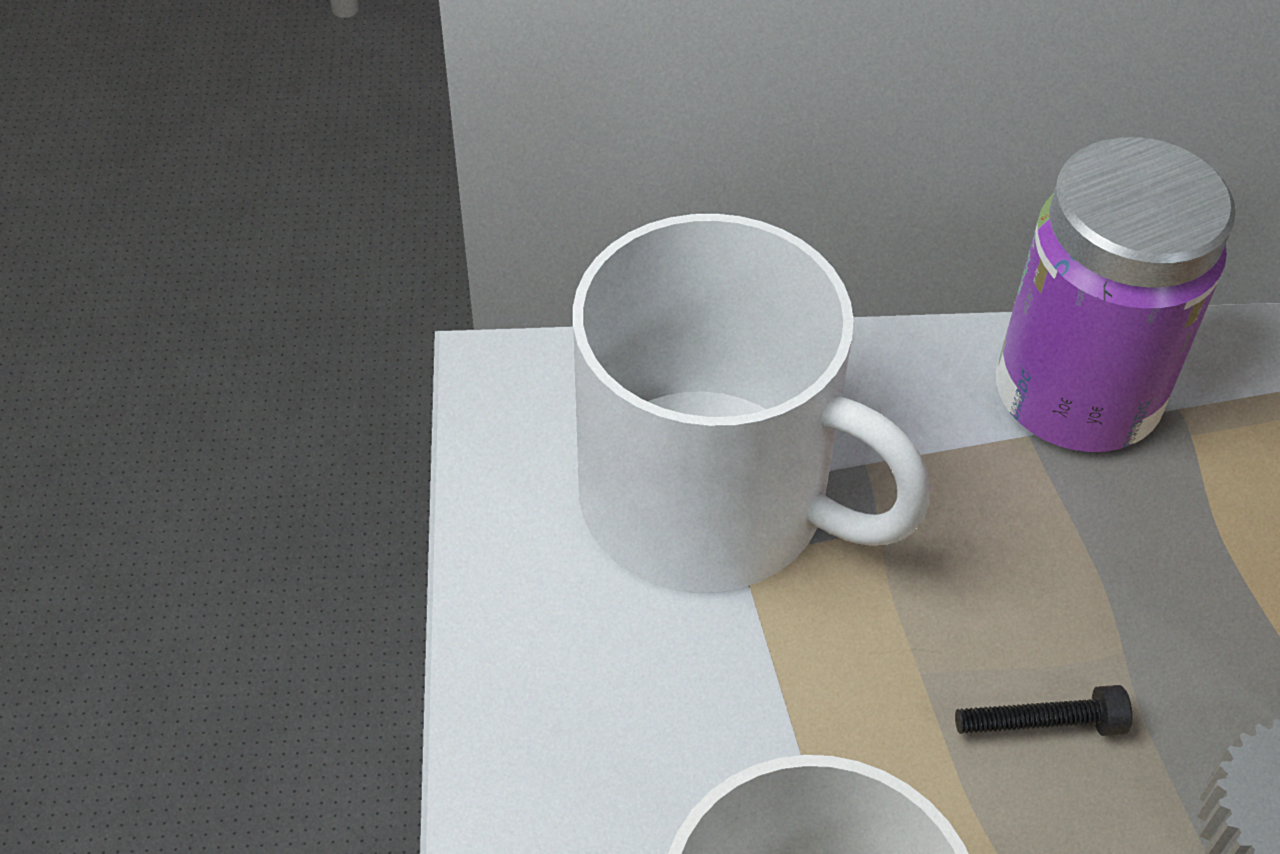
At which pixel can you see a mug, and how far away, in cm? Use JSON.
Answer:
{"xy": [721, 355], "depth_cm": 58.1}

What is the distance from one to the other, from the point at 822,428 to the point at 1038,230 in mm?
103

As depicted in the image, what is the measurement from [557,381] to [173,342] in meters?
0.960

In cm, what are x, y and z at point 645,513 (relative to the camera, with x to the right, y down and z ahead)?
(0.2, 2.7, 52.3)

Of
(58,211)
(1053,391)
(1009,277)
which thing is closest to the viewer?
(1053,391)

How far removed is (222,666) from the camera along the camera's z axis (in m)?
1.287

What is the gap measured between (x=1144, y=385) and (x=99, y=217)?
124.1 centimetres

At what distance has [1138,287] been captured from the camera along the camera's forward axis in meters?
0.520

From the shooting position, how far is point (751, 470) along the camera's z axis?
0.499m

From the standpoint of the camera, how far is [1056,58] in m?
0.901

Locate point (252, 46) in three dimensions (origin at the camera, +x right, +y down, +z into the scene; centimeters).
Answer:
(-40.1, -39.4, 172.8)

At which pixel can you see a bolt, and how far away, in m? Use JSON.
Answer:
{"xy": [1095, 711], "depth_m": 0.514}

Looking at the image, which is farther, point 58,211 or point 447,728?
point 58,211

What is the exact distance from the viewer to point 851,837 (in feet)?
1.450

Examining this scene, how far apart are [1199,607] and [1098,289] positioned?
4.46 inches

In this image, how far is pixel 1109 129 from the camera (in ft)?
3.100

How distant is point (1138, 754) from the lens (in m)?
0.517

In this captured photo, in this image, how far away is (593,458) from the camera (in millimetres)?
527

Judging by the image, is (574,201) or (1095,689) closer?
(1095,689)
